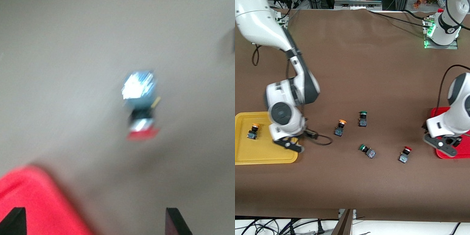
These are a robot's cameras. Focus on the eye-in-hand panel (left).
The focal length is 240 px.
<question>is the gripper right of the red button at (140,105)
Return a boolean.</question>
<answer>False</answer>
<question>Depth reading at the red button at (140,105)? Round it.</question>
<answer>About 30 cm.</answer>
